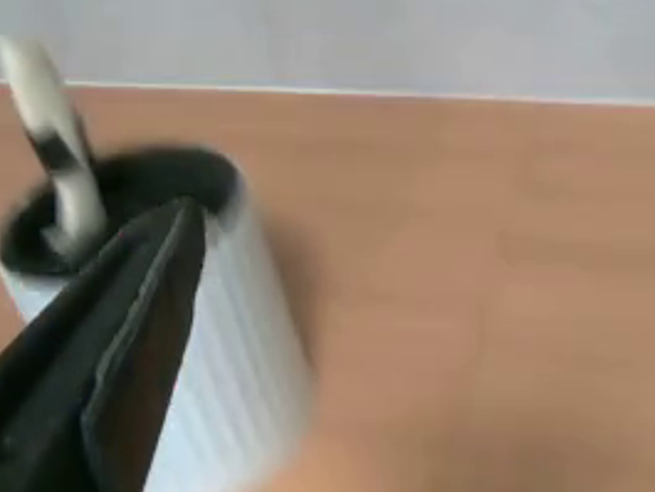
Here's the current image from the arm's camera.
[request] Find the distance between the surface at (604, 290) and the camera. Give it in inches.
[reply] I'd say 24.9 inches.
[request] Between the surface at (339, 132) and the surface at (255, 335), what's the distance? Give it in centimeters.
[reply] Best guess: 43.0 centimeters.
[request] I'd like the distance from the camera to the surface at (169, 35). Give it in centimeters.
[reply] 101.6 centimeters from the camera.
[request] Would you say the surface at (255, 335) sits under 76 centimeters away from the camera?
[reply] yes
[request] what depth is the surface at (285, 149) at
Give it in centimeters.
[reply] I'd estimate 88.4 centimeters.
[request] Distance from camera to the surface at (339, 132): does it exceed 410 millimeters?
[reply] yes
